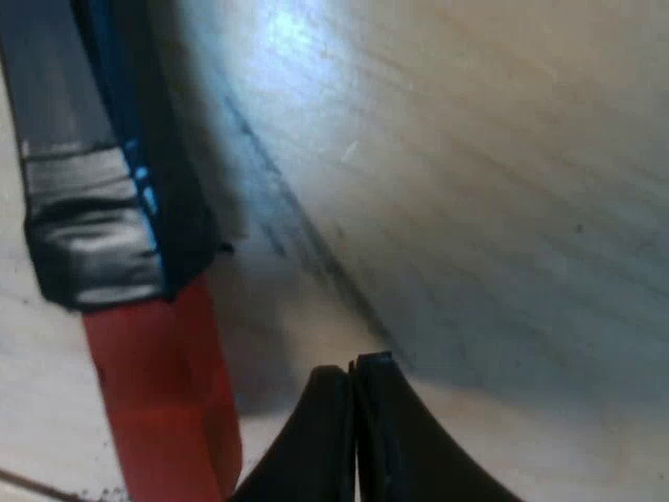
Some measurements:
**Question:** From the camera's point of view, is pixel (x=574, y=342) more than 8 centimetres away?
**Answer:** Yep.

**Question:** Camera-to-handle at (x=105, y=188) range?
**Answer:** 10.5 centimetres.

**Question:** Check whether the distance from the camera to pixel (x=374, y=194) is below 16 centimetres.
**Answer:** Yep.

